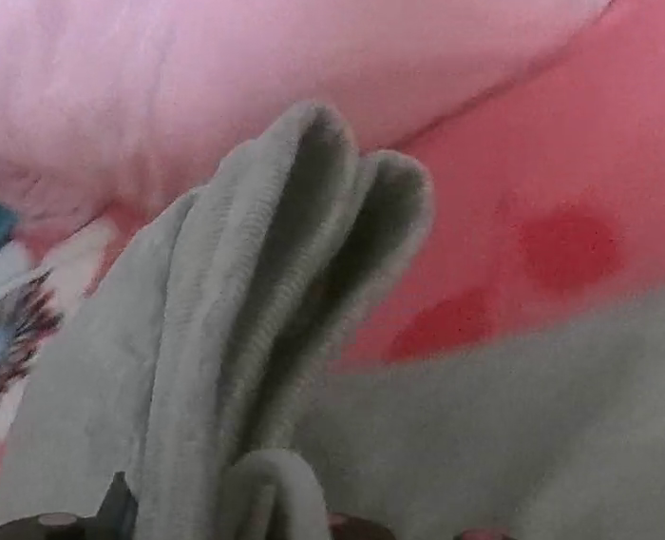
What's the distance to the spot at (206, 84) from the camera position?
32.0 centimeters
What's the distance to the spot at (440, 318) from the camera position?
29.7 centimeters
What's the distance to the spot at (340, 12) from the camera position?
29.9 centimeters
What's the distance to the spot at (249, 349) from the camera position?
12.3 centimeters
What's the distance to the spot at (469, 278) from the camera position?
30.2 centimeters
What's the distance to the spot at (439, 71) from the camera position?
31.6 centimeters
